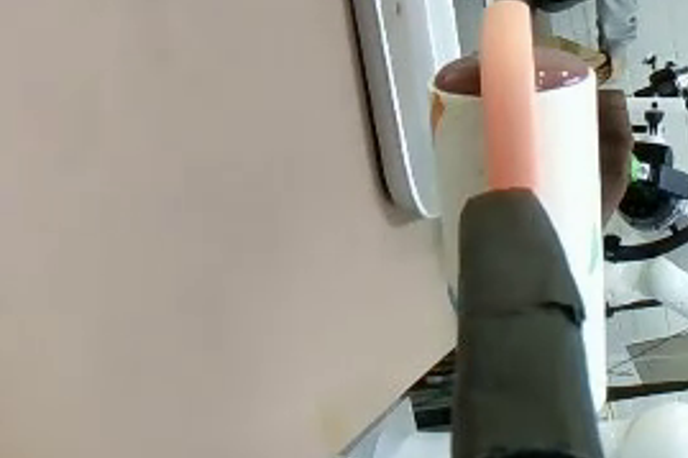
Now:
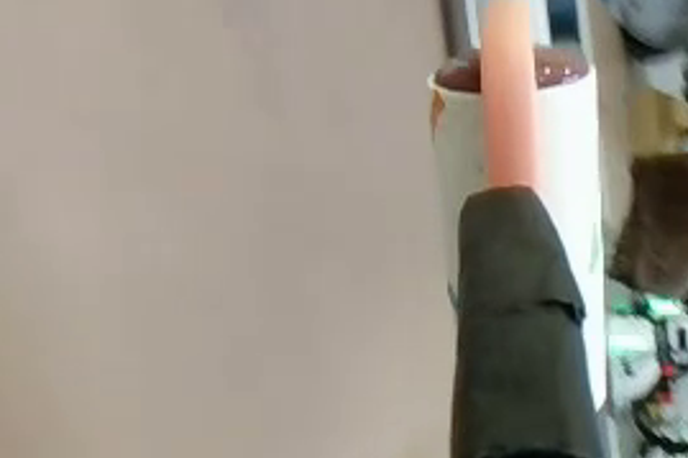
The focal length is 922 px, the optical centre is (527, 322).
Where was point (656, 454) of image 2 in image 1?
hidden
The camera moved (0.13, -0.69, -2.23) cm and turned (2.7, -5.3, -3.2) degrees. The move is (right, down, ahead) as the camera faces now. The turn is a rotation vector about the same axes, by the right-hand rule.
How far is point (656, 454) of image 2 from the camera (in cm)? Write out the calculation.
Match in image 1: hidden, so can't triangulate
Depth by eye: about 275.2 cm
